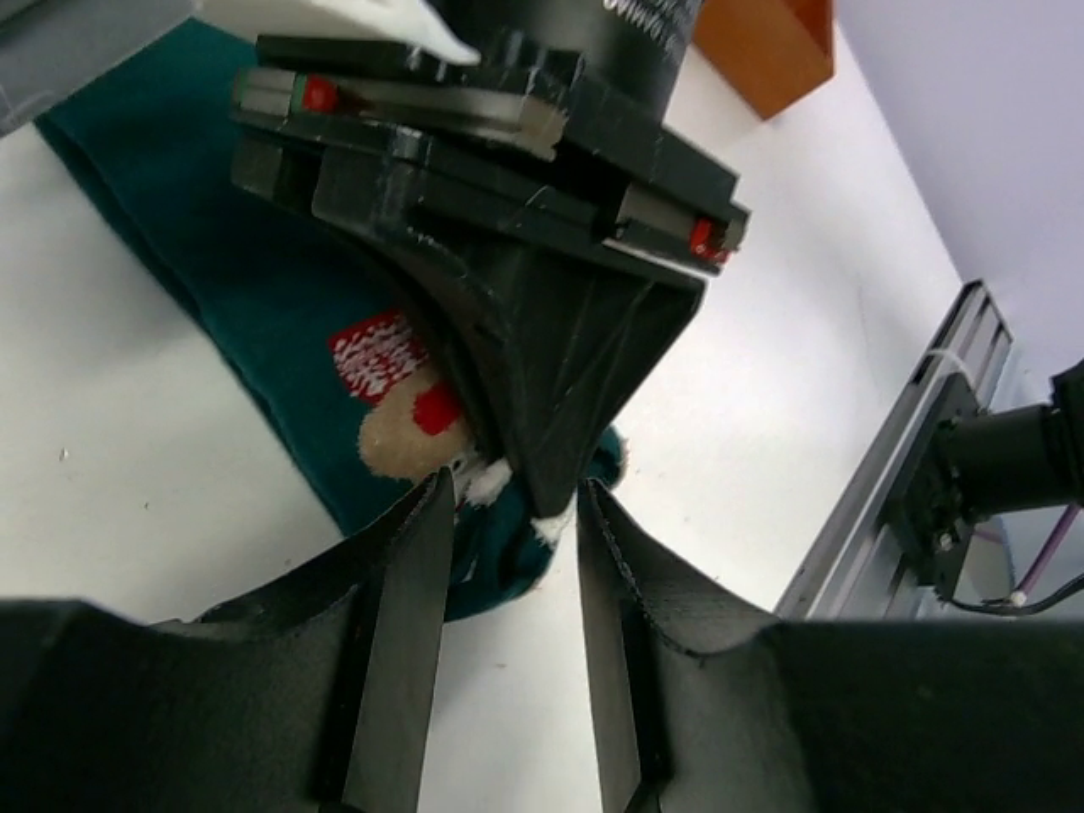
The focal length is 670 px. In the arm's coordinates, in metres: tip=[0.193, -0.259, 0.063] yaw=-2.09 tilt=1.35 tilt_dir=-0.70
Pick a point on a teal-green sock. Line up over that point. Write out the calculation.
Teal-green sock: at (204, 271)
Spot straight below the gripper: (399, 530)
Gap right in the image ≈ -0.065 m
Gap up in the image ≈ 0.056 m
Image right, in the arm's axes = (cos(yaw), sin(yaw)) = (cos(-2.09), sin(-2.09)) = (-0.496, -0.868)
Image up, in the arm's axes = (-sin(yaw), cos(yaw)) = (0.868, -0.496)
Move = gap right × image right + gap up × image up = -0.065 × (-0.496, -0.868) + 0.056 × (0.868, -0.496) = (0.081, 0.029) m
Goal = tip + move = (0.193, -0.259) + (0.081, 0.029) = (0.274, -0.230) m
Distance to move = √(0.081² + 0.029²) = 0.086 m
Already lined up (within 0.02 m)? 0.086 ≥ 0.02, so no
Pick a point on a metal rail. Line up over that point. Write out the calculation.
Metal rail: at (871, 481)
Spot straight below the gripper: (399, 530)
Gap right in the image ≈ 0.288 m
Gap up in the image ≈ 0.070 m
Image right, in the arm's axes = (cos(yaw), sin(yaw)) = (cos(-2.09), sin(-2.09)) = (-0.496, -0.868)
Image up, in the arm's axes = (-sin(yaw), cos(yaw)) = (0.868, -0.496)
Move = gap right × image right + gap up × image up = 0.288 × (-0.496, -0.868) + 0.070 × (0.868, -0.496) = (-0.082, -0.285) m
Goal = tip + move = (0.193, -0.259) + (-0.082, -0.285) = (0.111, -0.544) m
Distance to move = √((-0.082)² + (-0.285)²) = 0.297 m
Already lined up (within 0.02 m)? 0.297 ≥ 0.02, so no
